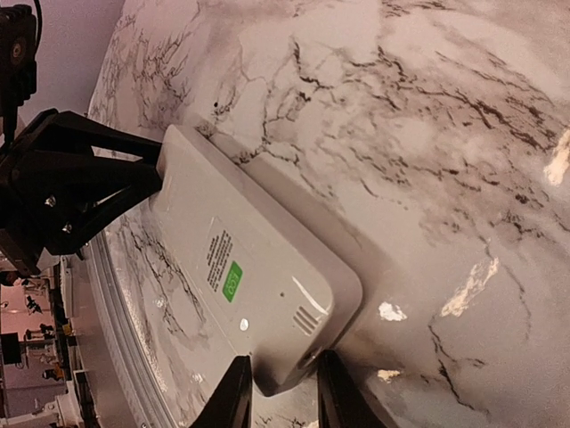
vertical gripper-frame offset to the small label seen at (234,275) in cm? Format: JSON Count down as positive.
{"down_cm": -2.0}
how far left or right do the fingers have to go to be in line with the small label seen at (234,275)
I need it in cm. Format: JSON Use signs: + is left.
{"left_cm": 1.7}
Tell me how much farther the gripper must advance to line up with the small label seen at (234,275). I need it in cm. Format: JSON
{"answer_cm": 2.4}
